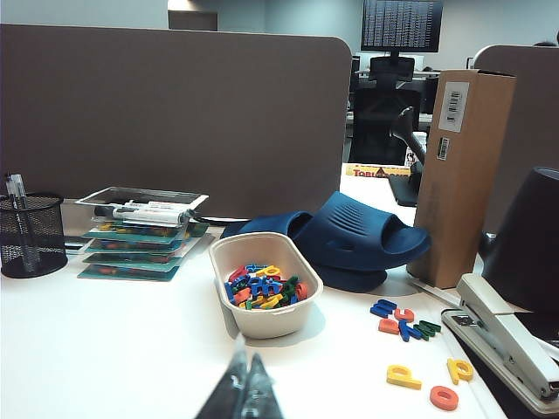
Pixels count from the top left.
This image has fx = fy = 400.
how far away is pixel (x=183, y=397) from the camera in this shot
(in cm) 35 centimeters
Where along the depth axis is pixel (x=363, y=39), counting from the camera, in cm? 360 centimeters
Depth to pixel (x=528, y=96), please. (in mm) 651 millimeters
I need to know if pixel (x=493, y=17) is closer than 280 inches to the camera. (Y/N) Y
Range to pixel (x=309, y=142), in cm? 70 centimeters
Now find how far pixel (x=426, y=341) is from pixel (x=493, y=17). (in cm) 394 centimeters
